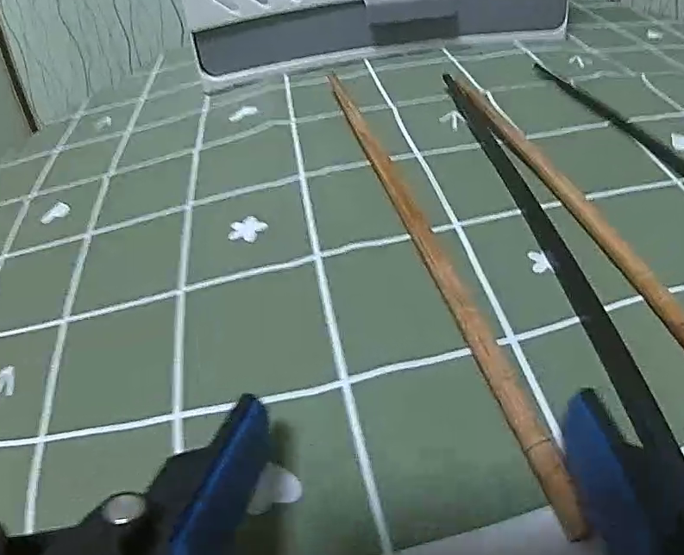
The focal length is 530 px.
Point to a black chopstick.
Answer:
(554,255)

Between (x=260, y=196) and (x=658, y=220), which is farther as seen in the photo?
(x=260, y=196)

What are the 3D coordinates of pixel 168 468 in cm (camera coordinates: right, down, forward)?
(-3.2, 3.4, 8.9)

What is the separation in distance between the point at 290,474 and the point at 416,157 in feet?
0.46

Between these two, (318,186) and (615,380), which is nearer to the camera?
(615,380)

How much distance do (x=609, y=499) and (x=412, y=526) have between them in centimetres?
4.9

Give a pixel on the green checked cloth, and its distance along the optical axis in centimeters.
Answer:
(114, 307), 17.9 centimeters

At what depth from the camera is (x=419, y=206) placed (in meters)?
0.19

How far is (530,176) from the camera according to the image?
0.20 m

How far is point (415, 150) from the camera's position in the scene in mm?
221

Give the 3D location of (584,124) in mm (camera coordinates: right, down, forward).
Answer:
(111, -72, 221)

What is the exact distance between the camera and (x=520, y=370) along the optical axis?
0.14 meters

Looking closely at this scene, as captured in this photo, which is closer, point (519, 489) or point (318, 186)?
point (519, 489)

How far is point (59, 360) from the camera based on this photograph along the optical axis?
0.538 ft

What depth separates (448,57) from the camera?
293 millimetres

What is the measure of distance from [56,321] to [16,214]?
102mm

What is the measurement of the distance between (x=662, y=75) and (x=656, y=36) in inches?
3.41

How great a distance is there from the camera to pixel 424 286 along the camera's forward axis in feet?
0.54

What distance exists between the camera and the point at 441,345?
14.8cm
